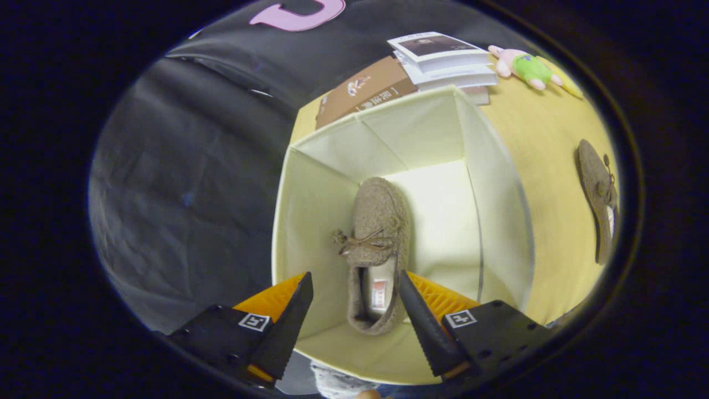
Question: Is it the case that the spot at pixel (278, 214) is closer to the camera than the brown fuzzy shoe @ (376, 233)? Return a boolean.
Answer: True

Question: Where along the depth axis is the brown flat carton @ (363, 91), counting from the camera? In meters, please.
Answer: Roughly 0.340 meters

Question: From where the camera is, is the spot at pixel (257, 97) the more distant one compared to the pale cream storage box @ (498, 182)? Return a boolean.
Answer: True

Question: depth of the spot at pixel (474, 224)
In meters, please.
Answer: Roughly 0.204 meters

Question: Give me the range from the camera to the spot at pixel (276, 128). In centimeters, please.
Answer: Roughly 71.2 centimeters

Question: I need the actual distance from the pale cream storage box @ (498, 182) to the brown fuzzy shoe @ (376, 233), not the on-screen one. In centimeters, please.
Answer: Roughly 15.6 centimeters

